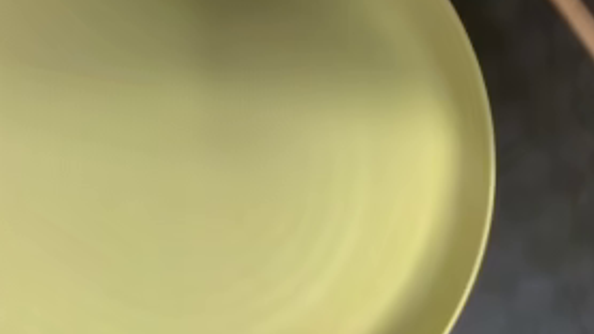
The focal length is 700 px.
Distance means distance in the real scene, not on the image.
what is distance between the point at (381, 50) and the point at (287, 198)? About 2.1 in apart.
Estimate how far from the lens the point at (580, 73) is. About 8.4 in from the camera.
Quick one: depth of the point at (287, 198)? The depth is 8.7 in.
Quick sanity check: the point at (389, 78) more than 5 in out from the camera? yes
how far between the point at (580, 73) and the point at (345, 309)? Straight line: 4.2 in.
